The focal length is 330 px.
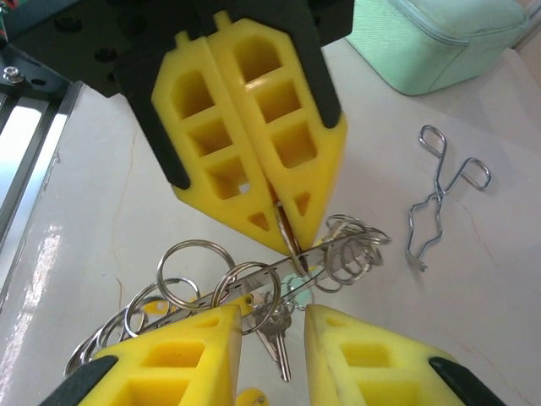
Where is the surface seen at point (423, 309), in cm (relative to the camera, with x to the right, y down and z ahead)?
(13.5, 9.3, 28.7)

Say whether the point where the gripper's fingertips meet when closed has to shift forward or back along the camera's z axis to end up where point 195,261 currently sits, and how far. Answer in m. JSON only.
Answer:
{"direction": "forward", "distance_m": 0.154}

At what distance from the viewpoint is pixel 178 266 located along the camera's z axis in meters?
0.242

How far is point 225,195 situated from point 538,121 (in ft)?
2.100

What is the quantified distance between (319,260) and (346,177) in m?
0.247

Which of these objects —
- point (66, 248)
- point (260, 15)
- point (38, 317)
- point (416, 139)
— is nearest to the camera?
point (260, 15)

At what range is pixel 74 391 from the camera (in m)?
0.054

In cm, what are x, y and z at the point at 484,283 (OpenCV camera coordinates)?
(21.2, 7.9, 32.3)

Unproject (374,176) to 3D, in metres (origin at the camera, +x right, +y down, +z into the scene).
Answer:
(0.112, -0.028, 0.352)

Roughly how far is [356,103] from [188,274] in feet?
0.952

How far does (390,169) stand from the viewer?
364 mm

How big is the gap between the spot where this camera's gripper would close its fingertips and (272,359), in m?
0.155

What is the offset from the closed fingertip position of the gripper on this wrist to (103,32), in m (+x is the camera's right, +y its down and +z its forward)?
(-0.049, -0.082, 0.000)

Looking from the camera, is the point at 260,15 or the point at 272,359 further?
the point at 272,359

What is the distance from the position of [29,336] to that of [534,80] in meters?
0.814

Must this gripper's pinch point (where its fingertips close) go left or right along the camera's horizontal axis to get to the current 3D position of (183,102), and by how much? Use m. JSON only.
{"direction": "left", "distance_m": 0.025}

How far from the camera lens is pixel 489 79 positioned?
55.2 cm

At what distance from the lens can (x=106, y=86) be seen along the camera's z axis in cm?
11.6

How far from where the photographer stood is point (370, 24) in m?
0.433

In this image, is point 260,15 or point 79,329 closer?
point 260,15

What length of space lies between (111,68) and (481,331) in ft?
1.130

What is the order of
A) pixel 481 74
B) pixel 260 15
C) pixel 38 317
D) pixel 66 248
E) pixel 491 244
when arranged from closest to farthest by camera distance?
pixel 260 15 → pixel 38 317 → pixel 66 248 → pixel 491 244 → pixel 481 74

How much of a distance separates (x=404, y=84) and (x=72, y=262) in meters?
0.425

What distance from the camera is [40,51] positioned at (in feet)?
0.303

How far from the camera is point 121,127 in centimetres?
28.7

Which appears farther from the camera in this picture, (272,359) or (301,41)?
(272,359)

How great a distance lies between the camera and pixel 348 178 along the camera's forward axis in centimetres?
33.8
